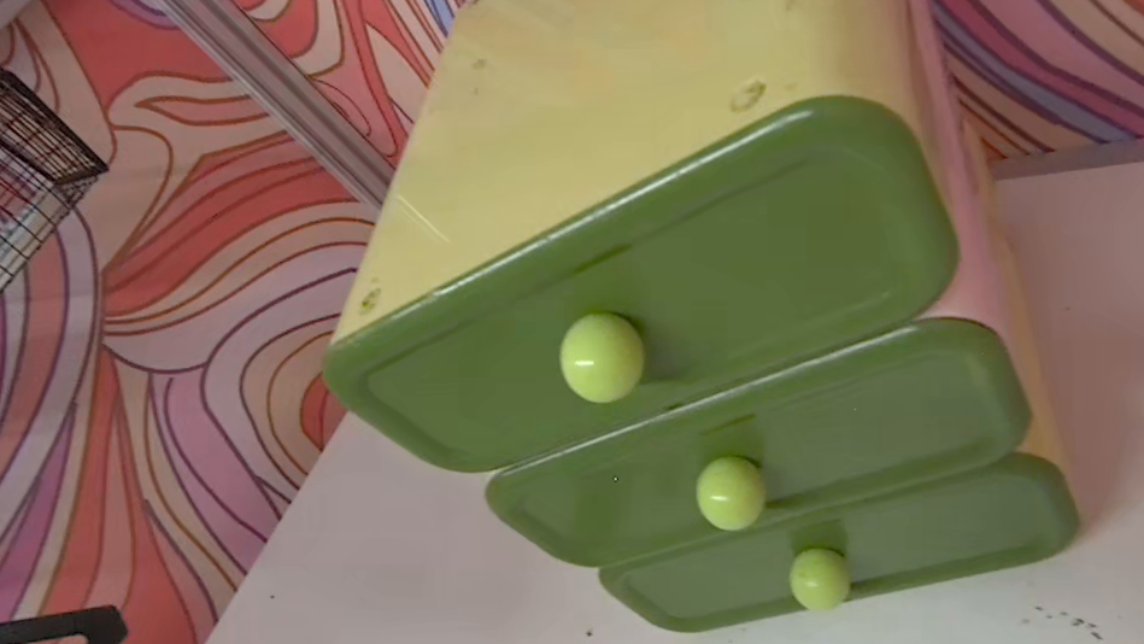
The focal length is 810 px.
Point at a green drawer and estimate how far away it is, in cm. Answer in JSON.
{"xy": [989, 519], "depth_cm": 30.6}
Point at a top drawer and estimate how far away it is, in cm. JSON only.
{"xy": [668, 162], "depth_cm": 20.7}
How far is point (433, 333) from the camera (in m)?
0.252
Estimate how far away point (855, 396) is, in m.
0.254
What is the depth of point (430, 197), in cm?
28.1
